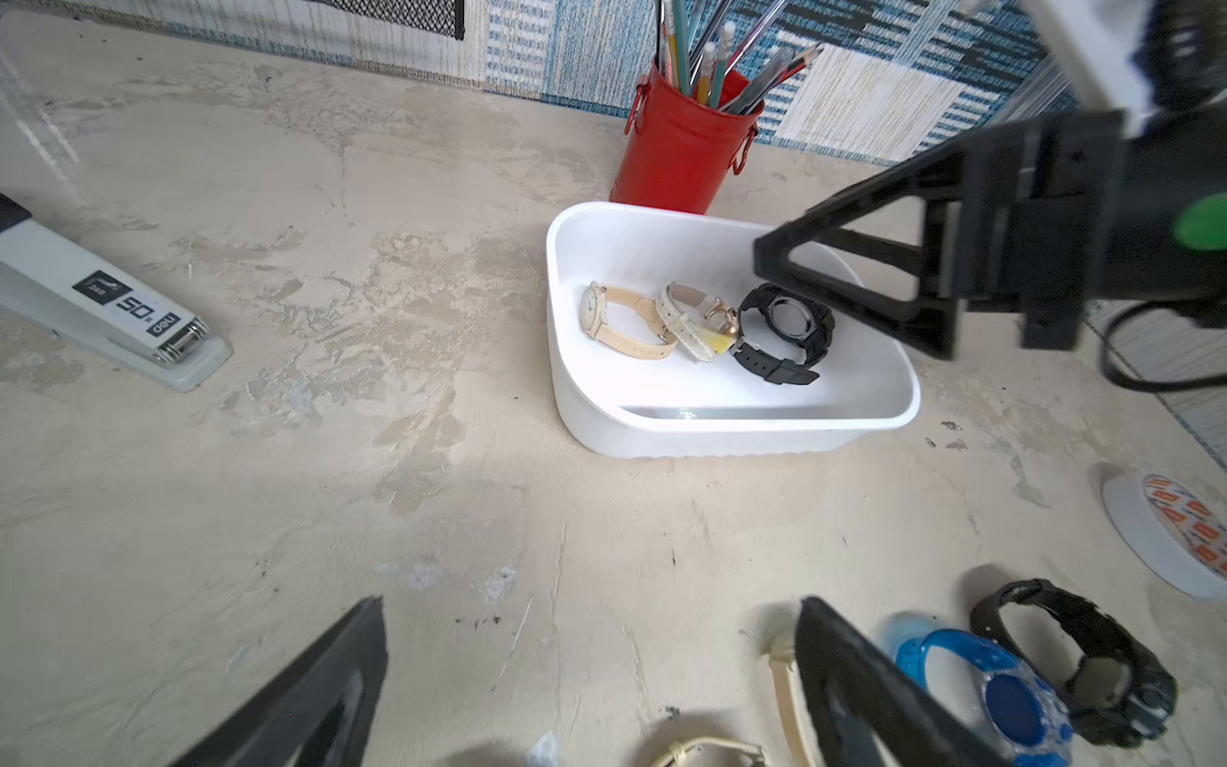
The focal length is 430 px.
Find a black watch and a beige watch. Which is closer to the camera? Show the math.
Black watch: pixel (799, 317), depth ≈ 34.2 cm
Beige watch: pixel (598, 294), depth ≈ 29.9 cm
Depths: 29.9 < 34.2
Answer: beige watch
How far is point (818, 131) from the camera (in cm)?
60.1
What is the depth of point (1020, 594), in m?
0.267
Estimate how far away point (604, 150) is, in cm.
45.6
